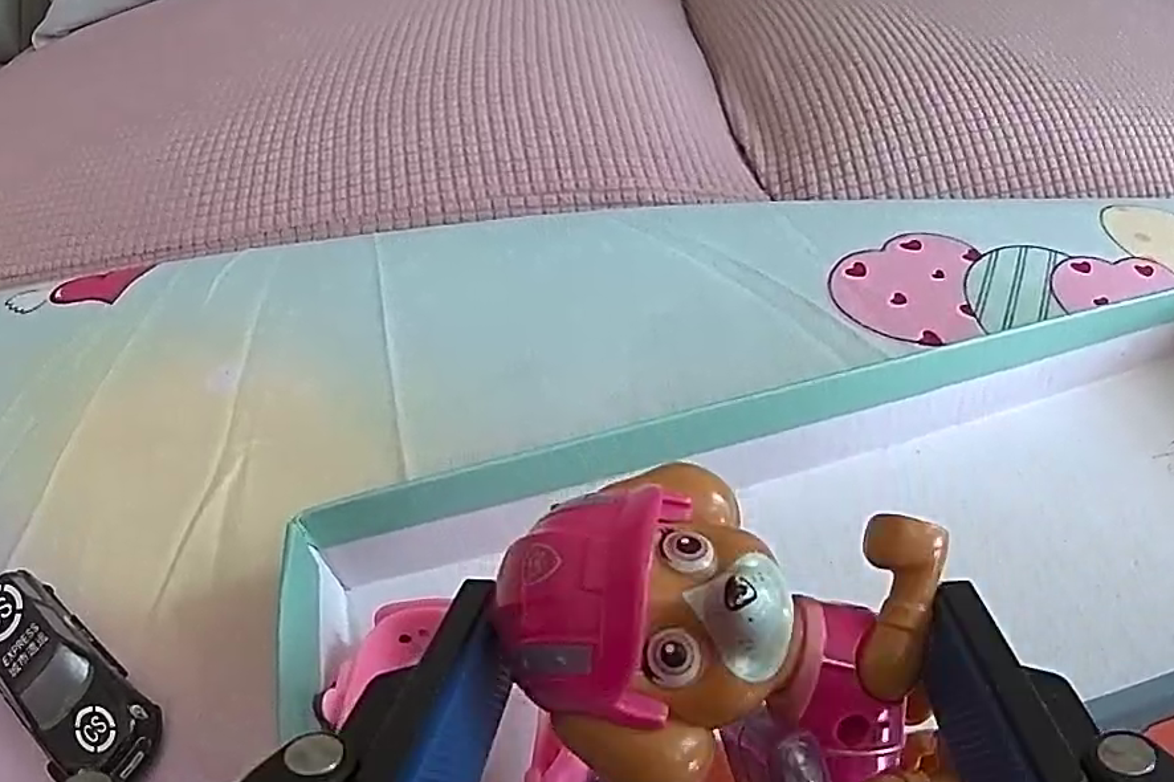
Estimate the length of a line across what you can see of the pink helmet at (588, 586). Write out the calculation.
Actual span ≈ 2.8 cm
Opposite edges: (574, 713), (600, 493)
Apparent span = √((600 − 574)² + (713 − 493)²) = 222 px
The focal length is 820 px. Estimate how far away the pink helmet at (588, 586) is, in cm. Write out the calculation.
Distance = focal length × actual span ÷ apparent span = 820 × 2.8 ÷ 222 = 10.3 cm
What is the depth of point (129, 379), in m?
0.231
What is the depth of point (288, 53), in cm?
42.9
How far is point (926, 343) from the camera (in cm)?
25.2
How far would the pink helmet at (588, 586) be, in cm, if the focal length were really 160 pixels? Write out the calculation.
Distance = focal length × actual span ÷ apparent span = 160 × 2.8 ÷ 222 = 2.0 cm
